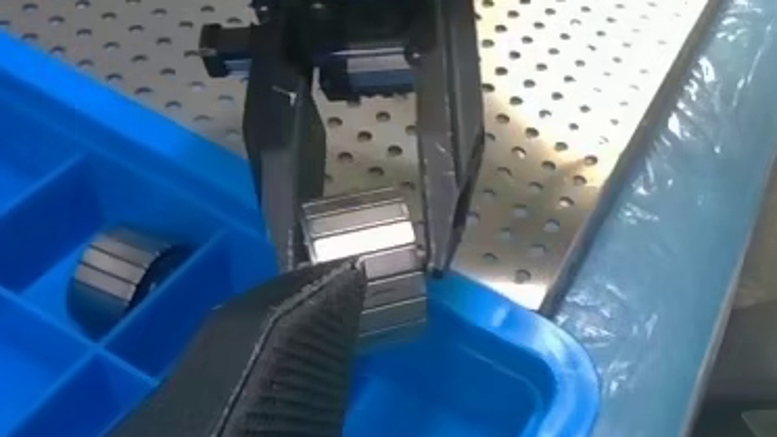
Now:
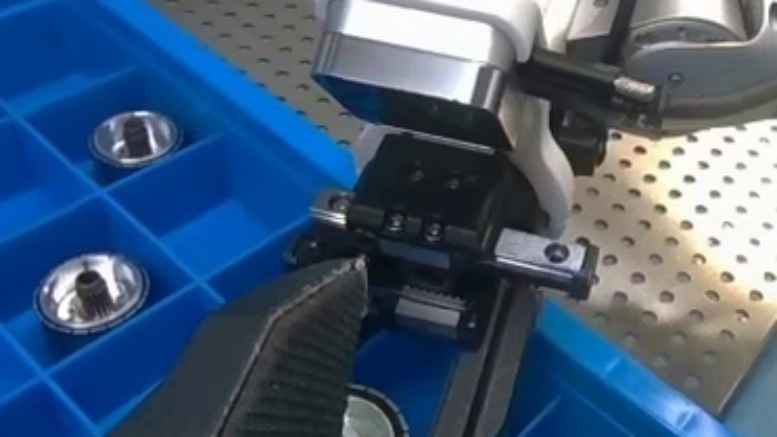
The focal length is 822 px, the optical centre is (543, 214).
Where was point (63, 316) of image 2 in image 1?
out of view
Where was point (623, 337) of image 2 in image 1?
hidden
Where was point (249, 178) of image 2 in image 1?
out of view
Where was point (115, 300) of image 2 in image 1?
out of view
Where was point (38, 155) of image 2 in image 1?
out of view
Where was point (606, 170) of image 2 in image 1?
hidden
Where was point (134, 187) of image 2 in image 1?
out of view
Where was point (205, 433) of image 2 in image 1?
on the gripper
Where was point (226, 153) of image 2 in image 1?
out of view
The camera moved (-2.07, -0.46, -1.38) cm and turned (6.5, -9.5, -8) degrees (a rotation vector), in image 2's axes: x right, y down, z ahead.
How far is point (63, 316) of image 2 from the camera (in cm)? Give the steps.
Match in image 1: out of view, so can't triangulate
Depth ≈ 25.9 cm
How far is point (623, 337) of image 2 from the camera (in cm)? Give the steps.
Match in image 1: hidden, so can't triangulate
Depth ≈ 32.5 cm
